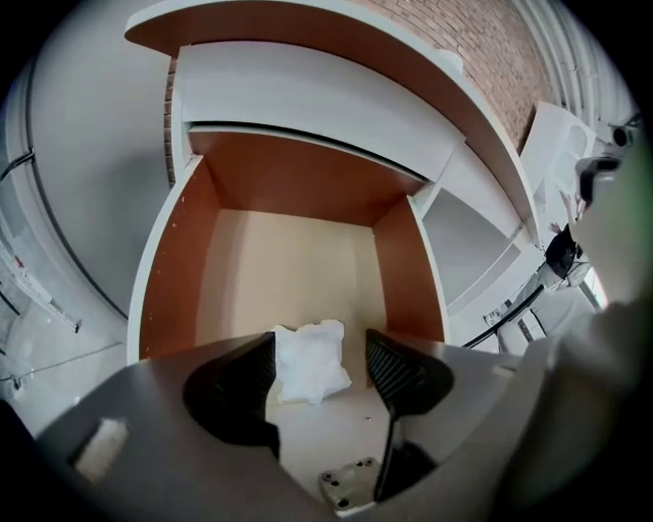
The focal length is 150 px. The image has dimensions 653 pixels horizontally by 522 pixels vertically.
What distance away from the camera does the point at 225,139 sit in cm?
12.3

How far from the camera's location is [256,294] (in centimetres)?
19.1

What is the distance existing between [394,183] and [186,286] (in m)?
0.291

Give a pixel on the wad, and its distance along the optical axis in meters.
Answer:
(308, 362), 0.164 meters

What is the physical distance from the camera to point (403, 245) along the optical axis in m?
0.214

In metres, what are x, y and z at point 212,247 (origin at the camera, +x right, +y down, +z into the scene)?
(-0.159, -0.018, 0.190)

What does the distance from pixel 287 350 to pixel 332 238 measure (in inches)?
7.20

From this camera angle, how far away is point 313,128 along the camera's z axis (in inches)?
4.93

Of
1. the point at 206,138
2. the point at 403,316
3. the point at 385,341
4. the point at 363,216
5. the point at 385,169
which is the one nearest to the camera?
the point at 385,341

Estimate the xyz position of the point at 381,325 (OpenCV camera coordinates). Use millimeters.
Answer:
(88, 103, 222)

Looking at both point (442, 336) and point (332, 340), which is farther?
point (332, 340)

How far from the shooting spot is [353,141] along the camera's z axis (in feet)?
0.449

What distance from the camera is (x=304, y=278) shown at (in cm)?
21.9

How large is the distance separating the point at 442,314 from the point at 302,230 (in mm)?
229

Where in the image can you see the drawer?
(168, 274)

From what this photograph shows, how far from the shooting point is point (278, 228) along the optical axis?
0.780 ft

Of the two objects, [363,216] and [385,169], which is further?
[363,216]

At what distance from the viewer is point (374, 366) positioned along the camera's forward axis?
0.074 meters

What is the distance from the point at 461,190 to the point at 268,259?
31.5 centimetres
